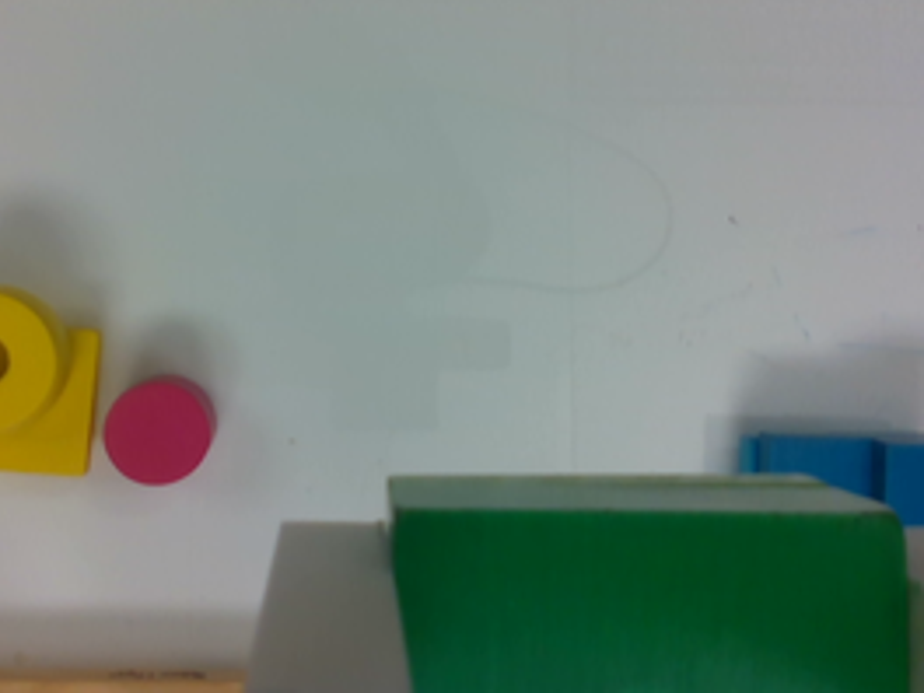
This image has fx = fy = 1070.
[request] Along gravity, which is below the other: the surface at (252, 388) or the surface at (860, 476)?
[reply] the surface at (252, 388)
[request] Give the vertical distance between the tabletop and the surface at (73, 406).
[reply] approximately 1.9 cm
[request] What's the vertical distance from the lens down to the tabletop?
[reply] approximately 38.2 cm
